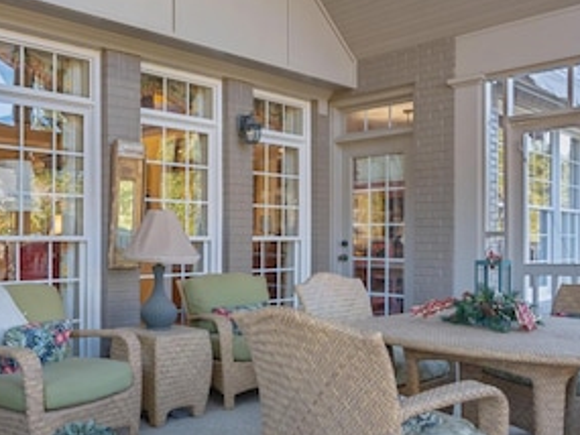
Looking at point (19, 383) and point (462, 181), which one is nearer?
point (19, 383)

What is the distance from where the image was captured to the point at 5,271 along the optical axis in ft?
13.2

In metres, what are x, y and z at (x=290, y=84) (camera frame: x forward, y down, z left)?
(6.26, -1.31, 0.04)

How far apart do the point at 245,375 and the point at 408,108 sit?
3.22m

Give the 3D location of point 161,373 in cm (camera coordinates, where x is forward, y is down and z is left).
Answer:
(384, 100, 83)

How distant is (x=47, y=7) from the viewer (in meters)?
3.95

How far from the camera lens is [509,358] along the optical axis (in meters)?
2.50

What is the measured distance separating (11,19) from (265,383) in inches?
124

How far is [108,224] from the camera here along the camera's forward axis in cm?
455

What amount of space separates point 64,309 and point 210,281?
124 centimetres

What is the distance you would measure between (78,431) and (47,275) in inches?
118

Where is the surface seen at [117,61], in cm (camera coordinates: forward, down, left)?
(464, -120, 135)

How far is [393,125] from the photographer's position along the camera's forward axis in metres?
6.41

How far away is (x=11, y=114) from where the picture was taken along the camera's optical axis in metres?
4.05

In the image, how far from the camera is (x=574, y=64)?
5440mm

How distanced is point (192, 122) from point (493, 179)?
8.76 feet

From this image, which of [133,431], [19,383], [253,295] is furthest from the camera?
[253,295]

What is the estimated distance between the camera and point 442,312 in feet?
11.5

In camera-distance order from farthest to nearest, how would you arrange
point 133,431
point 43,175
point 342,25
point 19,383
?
point 342,25
point 43,175
point 133,431
point 19,383

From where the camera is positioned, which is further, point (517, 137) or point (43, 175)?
point (517, 137)

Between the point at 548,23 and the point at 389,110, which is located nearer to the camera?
the point at 548,23

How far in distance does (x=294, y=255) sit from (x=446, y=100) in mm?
2045

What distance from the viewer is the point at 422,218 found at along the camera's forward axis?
606 centimetres
